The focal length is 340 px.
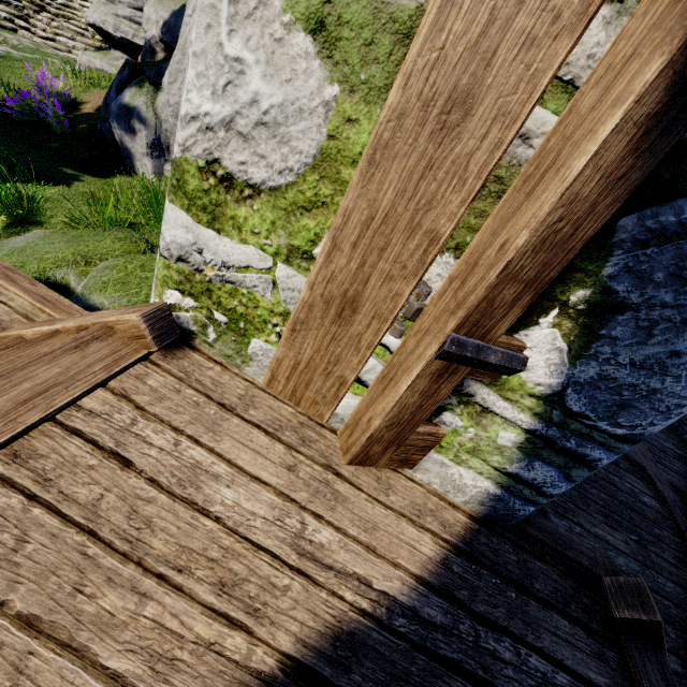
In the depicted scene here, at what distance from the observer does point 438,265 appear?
133 centimetres

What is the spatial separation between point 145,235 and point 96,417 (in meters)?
4.25

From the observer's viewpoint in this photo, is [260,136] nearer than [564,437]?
Yes

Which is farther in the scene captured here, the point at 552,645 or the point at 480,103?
the point at 552,645

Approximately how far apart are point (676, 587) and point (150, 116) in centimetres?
919

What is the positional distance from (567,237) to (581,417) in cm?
81

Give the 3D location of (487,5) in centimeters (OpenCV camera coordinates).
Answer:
(40, -94, 96)

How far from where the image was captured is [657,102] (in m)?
0.83

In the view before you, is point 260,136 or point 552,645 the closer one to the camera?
point 260,136

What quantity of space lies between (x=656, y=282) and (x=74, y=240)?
528 centimetres

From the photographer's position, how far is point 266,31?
1.15m

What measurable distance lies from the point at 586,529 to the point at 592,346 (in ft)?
8.72

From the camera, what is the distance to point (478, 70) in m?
1.03

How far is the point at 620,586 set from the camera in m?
1.76

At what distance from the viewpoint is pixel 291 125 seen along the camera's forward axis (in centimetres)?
125

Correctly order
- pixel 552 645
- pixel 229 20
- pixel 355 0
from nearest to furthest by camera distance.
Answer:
1. pixel 355 0
2. pixel 229 20
3. pixel 552 645

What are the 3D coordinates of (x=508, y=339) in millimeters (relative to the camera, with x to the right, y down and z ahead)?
(636, -15, 1326)

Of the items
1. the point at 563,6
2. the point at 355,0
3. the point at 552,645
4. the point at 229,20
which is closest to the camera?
the point at 563,6

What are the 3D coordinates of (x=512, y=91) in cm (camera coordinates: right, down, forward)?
(50, -75, 102)

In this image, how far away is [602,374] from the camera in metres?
1.33

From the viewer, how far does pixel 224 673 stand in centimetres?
99

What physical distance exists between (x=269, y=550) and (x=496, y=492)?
1.16 metres

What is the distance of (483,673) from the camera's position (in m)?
1.28
